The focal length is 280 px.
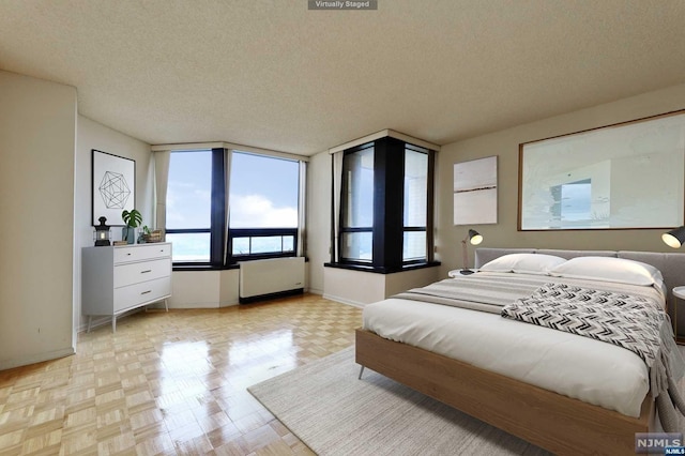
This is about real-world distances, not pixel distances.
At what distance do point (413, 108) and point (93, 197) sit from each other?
4028 mm

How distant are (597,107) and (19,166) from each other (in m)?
5.71

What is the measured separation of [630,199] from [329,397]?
3551 mm

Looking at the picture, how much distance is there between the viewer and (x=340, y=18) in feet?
6.05

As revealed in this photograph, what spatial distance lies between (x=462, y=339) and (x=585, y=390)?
0.54 m

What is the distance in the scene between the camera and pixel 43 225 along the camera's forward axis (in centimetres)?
255

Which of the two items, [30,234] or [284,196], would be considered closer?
[30,234]

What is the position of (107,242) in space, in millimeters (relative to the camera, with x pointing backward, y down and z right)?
(-3412, 173, -2814)

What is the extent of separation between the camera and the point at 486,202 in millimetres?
4039

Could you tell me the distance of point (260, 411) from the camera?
181 centimetres

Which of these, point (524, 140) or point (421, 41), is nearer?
point (421, 41)

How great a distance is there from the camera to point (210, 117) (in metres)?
3.43

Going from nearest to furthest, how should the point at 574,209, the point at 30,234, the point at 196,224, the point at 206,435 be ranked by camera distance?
the point at 206,435
the point at 30,234
the point at 574,209
the point at 196,224

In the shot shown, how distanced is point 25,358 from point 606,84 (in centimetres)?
577

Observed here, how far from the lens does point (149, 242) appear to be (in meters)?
4.00

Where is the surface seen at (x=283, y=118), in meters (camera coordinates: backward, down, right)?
(-3.49, -1.35, -0.73)

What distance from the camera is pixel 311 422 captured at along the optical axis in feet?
5.55

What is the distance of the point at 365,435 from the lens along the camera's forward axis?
1584 mm

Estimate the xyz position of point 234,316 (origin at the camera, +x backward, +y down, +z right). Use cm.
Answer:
(-387, 120, -146)

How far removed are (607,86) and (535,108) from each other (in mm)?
610

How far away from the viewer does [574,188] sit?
10.9 feet

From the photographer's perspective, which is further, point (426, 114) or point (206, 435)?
point (426, 114)

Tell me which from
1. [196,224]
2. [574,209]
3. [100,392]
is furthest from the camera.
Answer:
[196,224]
